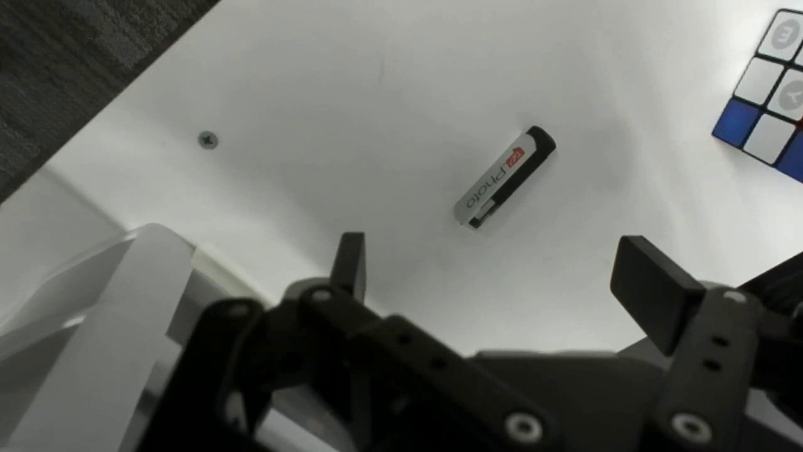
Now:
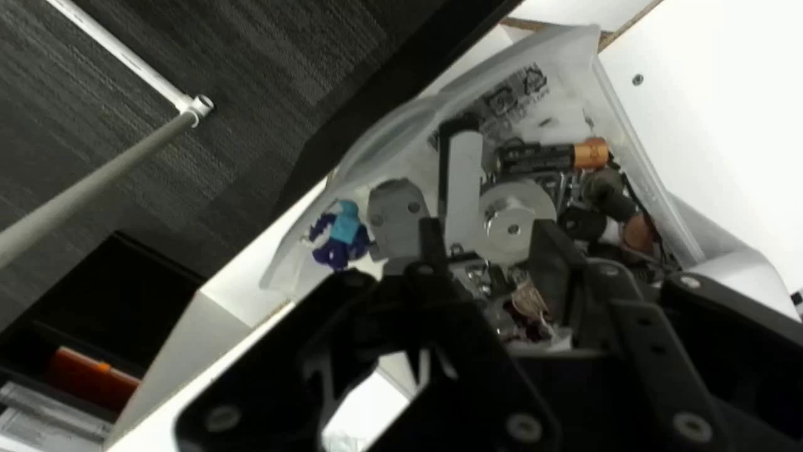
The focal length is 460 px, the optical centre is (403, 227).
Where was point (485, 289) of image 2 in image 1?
out of view
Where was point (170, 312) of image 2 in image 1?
out of view
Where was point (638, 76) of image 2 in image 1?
[208, 135]
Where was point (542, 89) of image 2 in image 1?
out of view
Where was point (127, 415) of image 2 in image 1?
out of view
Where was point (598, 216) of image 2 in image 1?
out of view
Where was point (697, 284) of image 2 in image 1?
on the gripper
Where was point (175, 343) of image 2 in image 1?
out of view
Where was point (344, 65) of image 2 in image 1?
[162, 23]
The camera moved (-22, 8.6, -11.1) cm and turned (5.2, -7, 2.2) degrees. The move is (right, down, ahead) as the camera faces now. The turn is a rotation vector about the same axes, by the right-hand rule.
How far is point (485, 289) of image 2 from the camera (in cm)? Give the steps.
Same point in image 1: out of view, so can't triangulate
Depth by eye ~ 23.9 cm
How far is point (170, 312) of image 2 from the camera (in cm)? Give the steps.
Same point in image 1: out of view, so can't triangulate
Depth by eye ~ 115.2 cm
